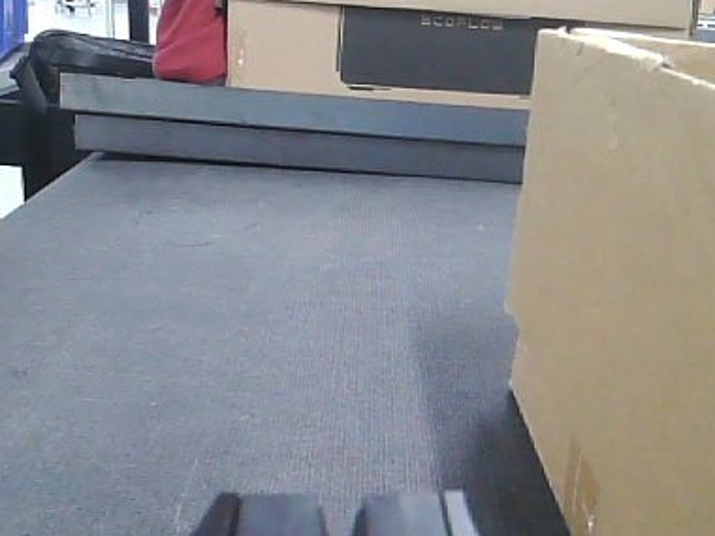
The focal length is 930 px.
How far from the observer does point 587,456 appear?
359 millimetres

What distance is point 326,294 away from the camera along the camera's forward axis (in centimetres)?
64.5

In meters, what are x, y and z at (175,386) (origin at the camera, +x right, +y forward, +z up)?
(-0.098, 0.498, -0.064)

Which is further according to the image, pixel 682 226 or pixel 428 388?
pixel 428 388

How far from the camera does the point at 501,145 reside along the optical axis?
96.2cm

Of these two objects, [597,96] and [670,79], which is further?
[597,96]

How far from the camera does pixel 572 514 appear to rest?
38.5 cm

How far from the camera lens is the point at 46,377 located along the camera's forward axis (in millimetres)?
499

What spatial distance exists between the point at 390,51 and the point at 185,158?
238 millimetres

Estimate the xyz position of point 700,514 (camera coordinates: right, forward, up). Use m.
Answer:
(0.090, 0.249, -0.065)

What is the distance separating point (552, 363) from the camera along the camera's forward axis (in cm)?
42.1

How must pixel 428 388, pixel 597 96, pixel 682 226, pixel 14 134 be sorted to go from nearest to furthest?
pixel 682 226
pixel 597 96
pixel 428 388
pixel 14 134

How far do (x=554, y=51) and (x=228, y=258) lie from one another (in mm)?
351

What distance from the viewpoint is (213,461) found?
0.429 meters

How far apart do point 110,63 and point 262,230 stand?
23.79 inches

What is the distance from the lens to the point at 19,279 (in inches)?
25.08

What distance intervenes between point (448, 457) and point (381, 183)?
50.6 centimetres
